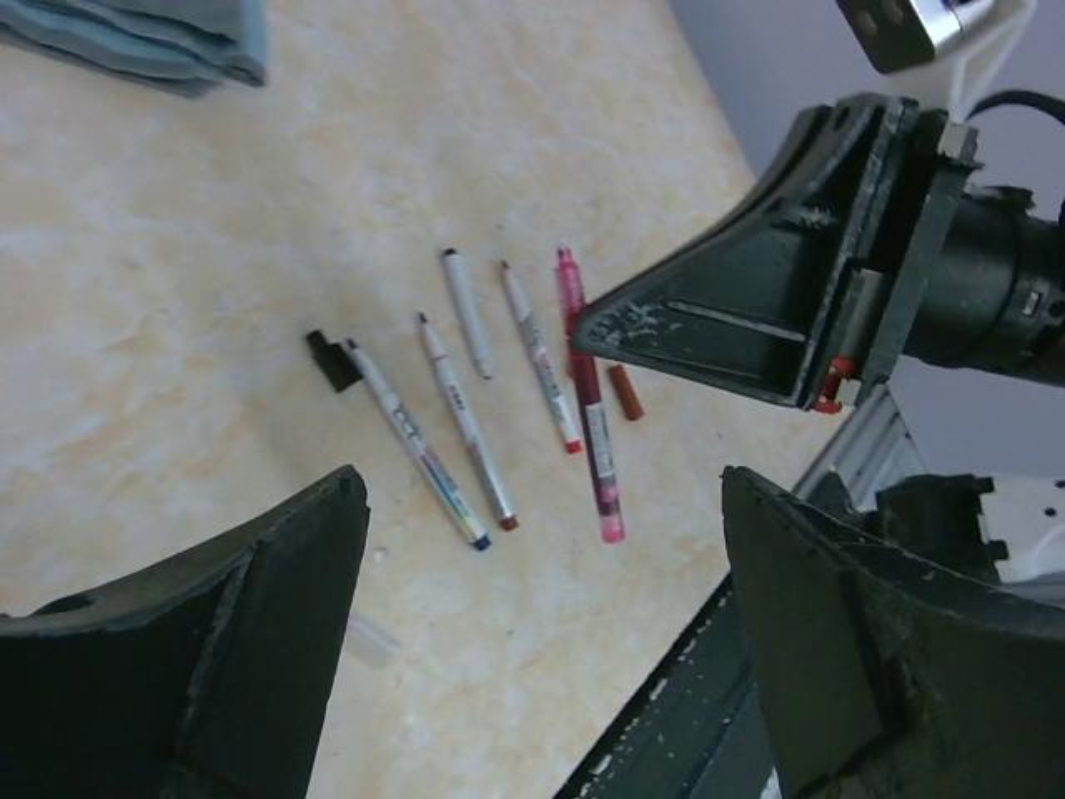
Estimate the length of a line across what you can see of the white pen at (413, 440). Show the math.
Physical span ≈ 13.5 cm
Edge pixels: (346, 340), (485, 548)
Span in the image = √((485 - 346)² + (548 - 340)²) = 250 px
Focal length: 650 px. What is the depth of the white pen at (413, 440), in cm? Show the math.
Depth = focal length · physical span / span in the image = 650 · 13.5 / 250 = 35.1 cm
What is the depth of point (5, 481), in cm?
24.1
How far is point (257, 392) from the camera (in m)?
0.31
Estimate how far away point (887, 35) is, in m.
0.21
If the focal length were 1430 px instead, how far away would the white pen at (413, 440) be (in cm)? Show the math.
Depth = focal length · physical span / span in the image = 1430 · 13.5 / 250 = 77.2 cm
